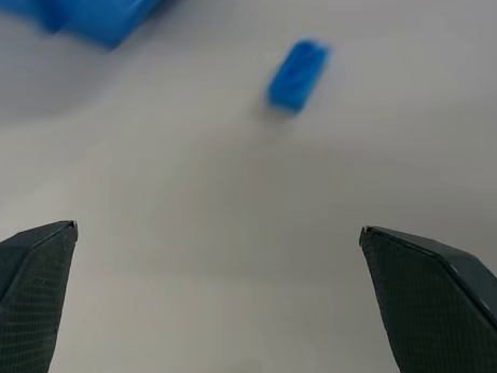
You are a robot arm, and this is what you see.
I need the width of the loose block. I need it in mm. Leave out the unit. 18
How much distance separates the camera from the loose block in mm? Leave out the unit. 184
